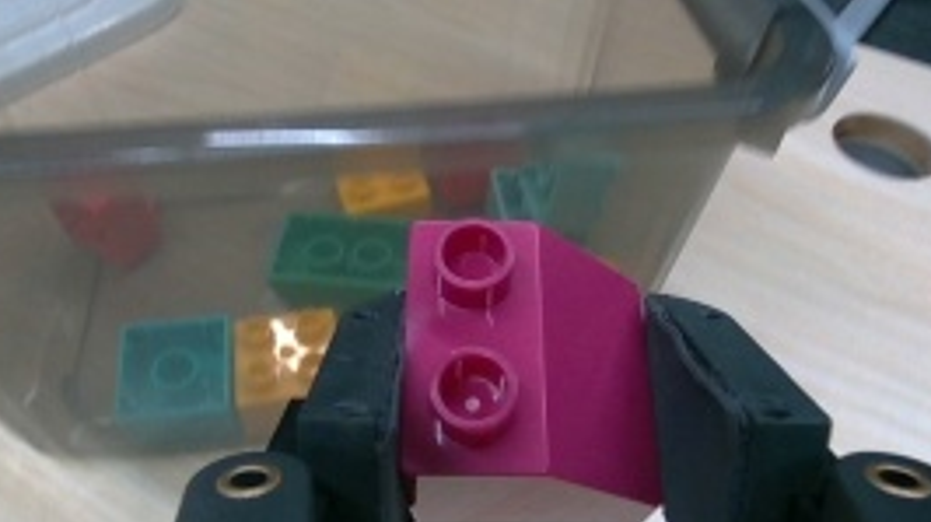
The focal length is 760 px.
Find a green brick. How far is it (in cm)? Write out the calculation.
Location: (173, 390)
Edges: (117, 389), (229, 378)
Span in the image = sqrt((229 - 117)**2 + (389 - 378)**2) = 113 px
Actual span ~ 2.9 cm
Distance from the camera = focal length * actual span / span in the image = 760 * 2.9 / 113 = 19.5 cm
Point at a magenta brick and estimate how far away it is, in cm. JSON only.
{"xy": [530, 436], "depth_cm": 8.1}
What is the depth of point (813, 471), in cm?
7.1
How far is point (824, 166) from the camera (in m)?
0.342
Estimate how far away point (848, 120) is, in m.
0.372
